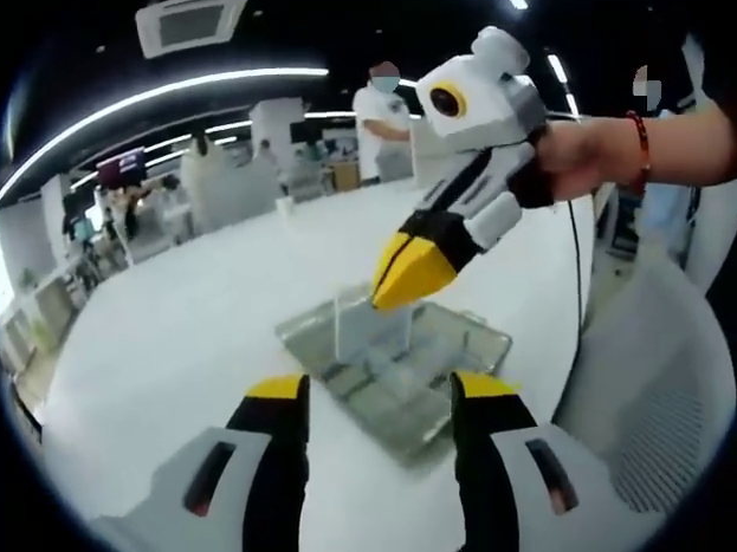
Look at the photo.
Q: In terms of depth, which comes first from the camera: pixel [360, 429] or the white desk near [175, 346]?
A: Pixel [360, 429] is in front.
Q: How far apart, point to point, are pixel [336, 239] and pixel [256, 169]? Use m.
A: Just about 0.843 meters.
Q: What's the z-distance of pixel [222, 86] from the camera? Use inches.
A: The camera is 119.1 inches from pixel [222, 86].
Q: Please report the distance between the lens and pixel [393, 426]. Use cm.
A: The camera is 20.9 centimeters from pixel [393, 426].
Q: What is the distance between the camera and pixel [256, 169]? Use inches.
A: Looks like 45.2 inches.
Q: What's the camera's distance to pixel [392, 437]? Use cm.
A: The camera is 19.7 centimeters from pixel [392, 437].
